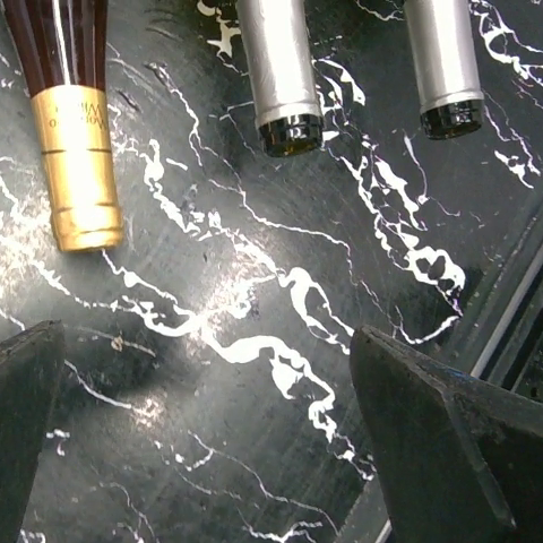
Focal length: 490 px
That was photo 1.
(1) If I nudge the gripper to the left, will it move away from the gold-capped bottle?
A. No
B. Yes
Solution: A.
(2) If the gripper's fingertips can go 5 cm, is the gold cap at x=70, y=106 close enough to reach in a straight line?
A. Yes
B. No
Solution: B.
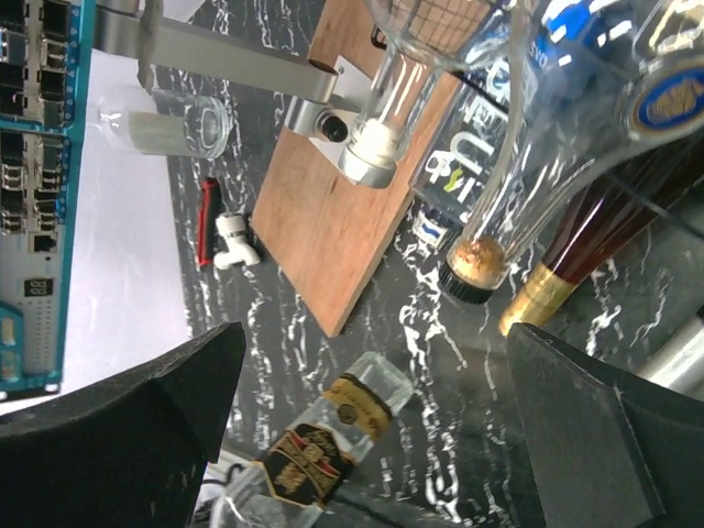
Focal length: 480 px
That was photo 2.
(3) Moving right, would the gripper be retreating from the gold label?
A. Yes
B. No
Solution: A.
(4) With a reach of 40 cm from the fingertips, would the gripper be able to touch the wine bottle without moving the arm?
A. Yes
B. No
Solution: A.
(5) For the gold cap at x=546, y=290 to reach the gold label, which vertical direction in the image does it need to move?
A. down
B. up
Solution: A.
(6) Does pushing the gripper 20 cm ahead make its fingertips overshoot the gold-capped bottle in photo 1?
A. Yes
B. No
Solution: A.
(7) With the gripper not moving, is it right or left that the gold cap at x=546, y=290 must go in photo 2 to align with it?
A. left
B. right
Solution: A.
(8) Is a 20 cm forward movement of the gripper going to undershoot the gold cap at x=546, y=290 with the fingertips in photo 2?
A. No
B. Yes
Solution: A.
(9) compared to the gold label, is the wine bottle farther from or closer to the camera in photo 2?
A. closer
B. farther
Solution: A.
